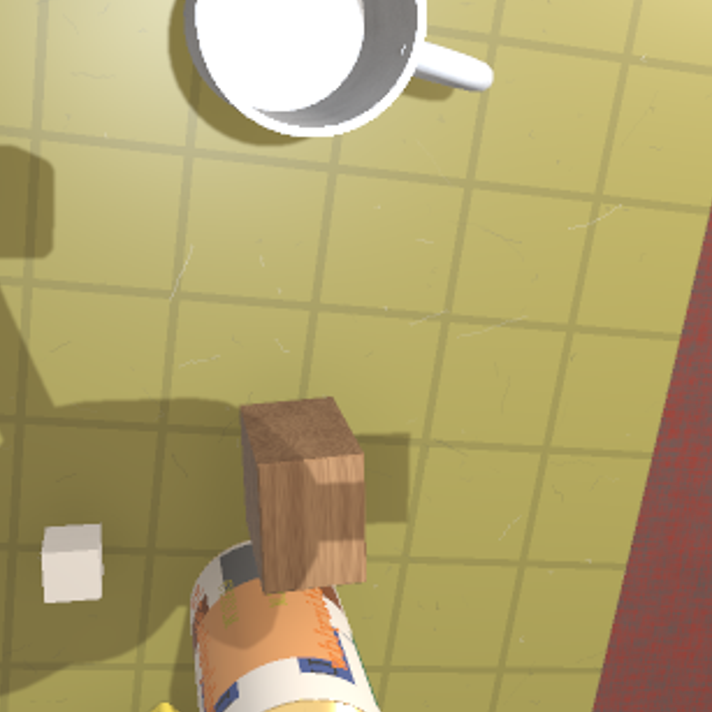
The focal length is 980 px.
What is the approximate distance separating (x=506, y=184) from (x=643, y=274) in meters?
0.078

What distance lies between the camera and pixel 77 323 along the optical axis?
1.294 feet

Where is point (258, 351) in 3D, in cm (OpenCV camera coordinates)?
(-4.1, -0.2, 41.4)

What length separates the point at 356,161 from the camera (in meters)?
0.399

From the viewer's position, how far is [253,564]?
1.364 feet

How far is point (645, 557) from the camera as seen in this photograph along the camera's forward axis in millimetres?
1507

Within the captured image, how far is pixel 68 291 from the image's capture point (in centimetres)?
38.9

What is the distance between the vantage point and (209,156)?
38.5 centimetres

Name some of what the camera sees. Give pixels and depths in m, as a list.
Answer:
- mug [314, 17]: 0.374 m
- block [302, 495]: 0.368 m
- cube [73, 562]: 0.401 m

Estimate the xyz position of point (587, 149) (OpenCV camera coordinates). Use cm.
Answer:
(9.8, -8.8, 41.8)

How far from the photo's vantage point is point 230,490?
1.415ft

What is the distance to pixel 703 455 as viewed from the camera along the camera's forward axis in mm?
1473
